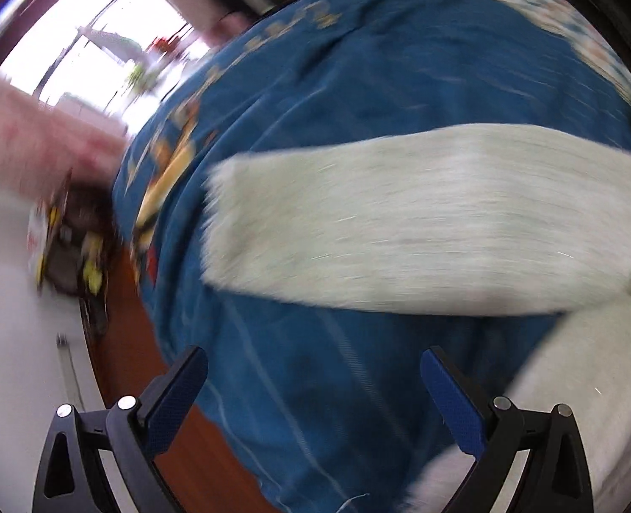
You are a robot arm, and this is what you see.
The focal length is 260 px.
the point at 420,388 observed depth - 15 cm.
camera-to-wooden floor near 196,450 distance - 79 cm.
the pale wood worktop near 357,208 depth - Not in frame.
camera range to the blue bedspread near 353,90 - 23 cm.
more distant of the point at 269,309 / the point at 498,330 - The point at 269,309.
